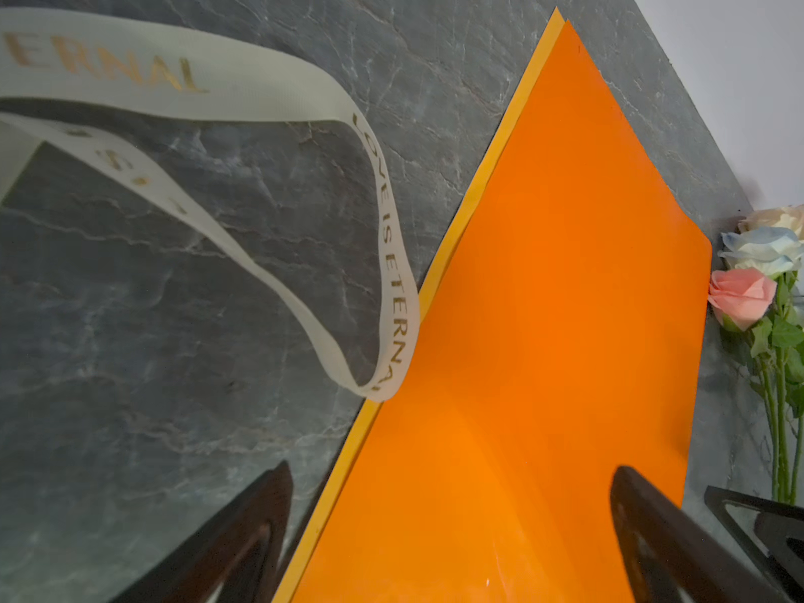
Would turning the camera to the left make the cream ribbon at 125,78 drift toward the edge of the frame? no
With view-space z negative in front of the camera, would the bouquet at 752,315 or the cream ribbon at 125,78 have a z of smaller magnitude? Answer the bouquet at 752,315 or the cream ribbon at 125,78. the cream ribbon
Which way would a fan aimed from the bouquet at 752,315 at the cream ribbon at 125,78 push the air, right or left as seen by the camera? left
